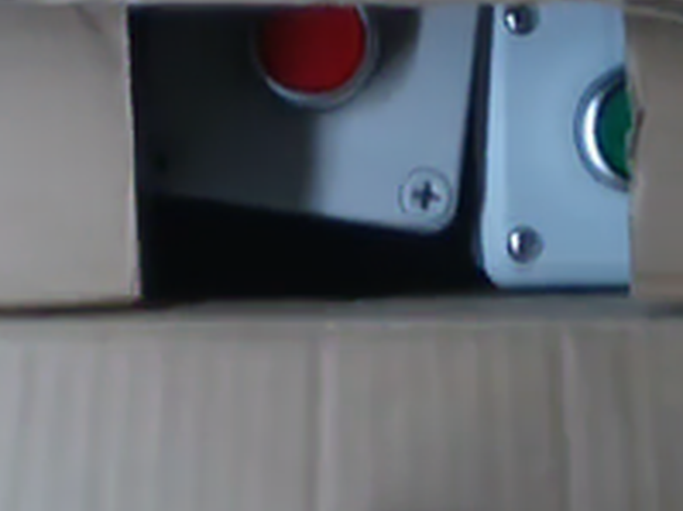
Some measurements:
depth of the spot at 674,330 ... 28 centimetres.
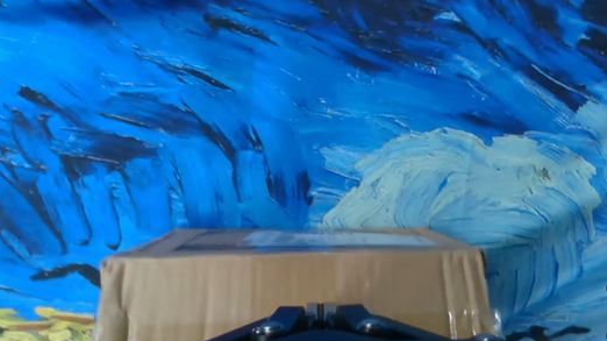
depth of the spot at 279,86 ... 43 centimetres.
